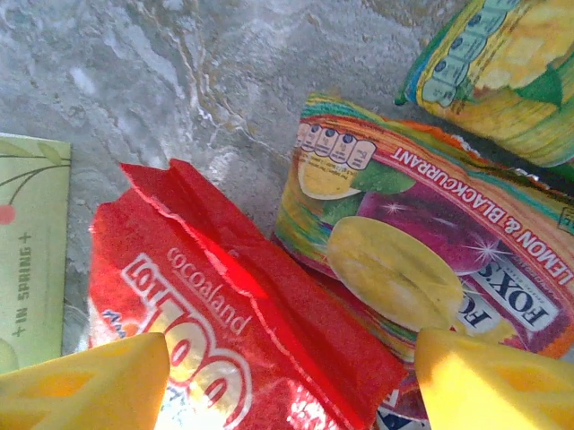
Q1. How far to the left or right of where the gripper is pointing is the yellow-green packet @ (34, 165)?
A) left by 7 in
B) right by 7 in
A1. A

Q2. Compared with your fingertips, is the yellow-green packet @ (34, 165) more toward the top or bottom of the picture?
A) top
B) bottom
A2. A

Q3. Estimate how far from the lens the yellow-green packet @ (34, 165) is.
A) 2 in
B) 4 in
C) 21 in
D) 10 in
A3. D

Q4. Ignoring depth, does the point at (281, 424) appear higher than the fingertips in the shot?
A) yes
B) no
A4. B

